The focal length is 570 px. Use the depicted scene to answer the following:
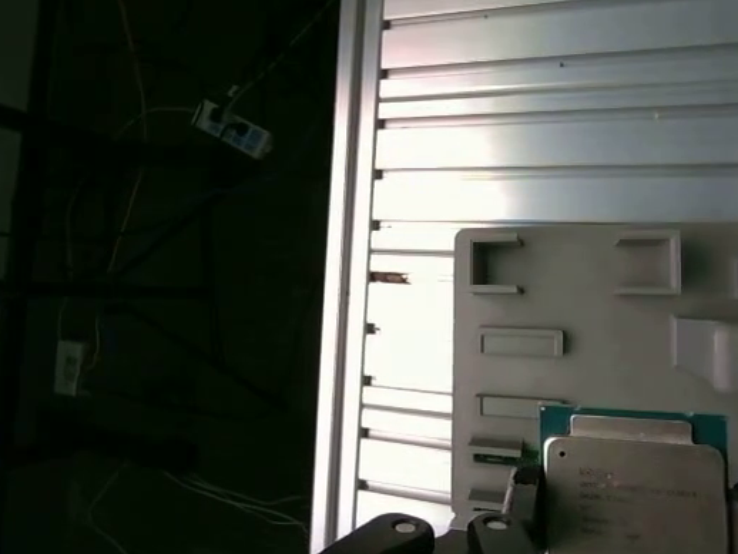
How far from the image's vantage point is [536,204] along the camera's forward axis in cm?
33.7

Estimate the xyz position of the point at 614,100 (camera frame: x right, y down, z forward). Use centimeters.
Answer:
(14.3, -10.3, 32.6)

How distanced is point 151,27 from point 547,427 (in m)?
1.640

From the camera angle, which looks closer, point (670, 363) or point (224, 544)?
point (670, 363)

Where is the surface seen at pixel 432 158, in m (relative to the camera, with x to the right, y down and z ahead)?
(0.040, -0.075, 0.357)

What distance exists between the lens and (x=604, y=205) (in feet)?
1.067

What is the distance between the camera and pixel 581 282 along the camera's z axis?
0.321m

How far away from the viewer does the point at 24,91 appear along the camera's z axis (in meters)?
1.601

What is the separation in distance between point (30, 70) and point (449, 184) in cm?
170.6

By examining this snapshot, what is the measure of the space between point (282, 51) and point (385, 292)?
1169mm

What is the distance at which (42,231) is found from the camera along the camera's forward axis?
1590 millimetres

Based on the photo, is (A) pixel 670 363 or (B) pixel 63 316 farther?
(B) pixel 63 316

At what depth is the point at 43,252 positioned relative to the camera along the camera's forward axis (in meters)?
1.583

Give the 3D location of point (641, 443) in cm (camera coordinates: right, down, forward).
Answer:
(7.7, 4.7, 15.9)

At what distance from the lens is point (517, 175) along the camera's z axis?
34.1cm

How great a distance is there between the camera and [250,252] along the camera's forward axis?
1.357m

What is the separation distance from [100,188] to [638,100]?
1503mm

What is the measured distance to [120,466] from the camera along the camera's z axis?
144.9cm

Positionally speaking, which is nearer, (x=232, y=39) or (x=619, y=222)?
(x=619, y=222)

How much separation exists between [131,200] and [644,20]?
141.0cm

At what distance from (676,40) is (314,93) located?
1.103 meters
